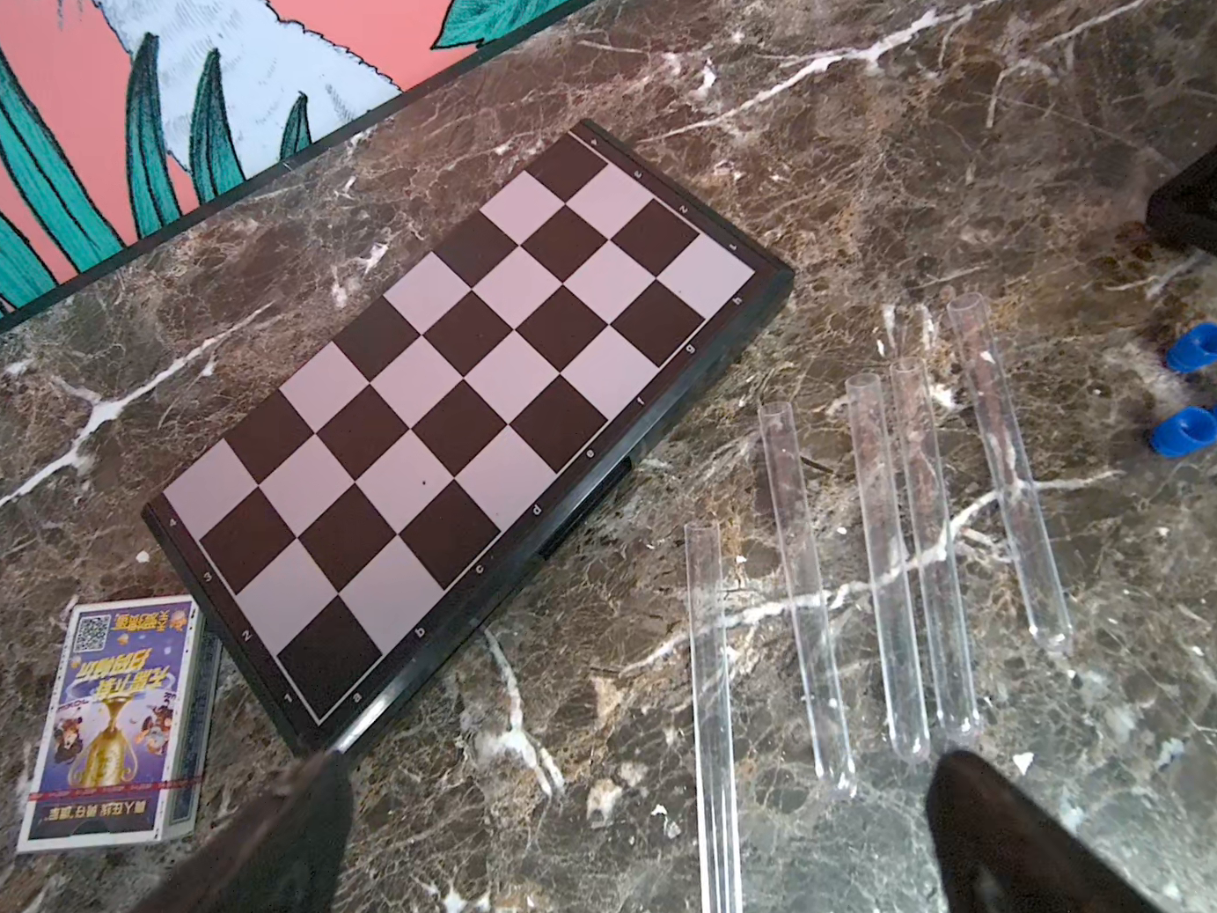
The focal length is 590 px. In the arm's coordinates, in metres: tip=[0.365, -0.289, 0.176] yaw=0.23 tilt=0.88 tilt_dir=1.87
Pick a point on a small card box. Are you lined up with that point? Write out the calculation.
Small card box: at (114, 725)
Going straight down, the gripper lands at: (663, 741)
Offset right in the image ~ -0.224 m
Offset up in the image ~ 0.005 m
Image right, in the arm's axes = (cos(yaw), sin(yaw)) = (cos(0.23), sin(0.23)) = (0.974, 0.228)
Image up, in the arm's axes = (-sin(yaw), cos(yaw)) = (-0.228, 0.974)
Move = offset right * image right + offset up * image up = -0.224 * (0.974, 0.228) + 0.005 * (-0.228, 0.974) = (-0.219, -0.046) m
Target = tip + move = (0.365, -0.289) + (-0.219, -0.046) = (0.146, -0.335) m
Length of the move = sqrt((-0.219)**2 + (-0.046)**2) = 0.224 m
Lined up (within 0.02 m)? 0.224 >= 0.02, so no
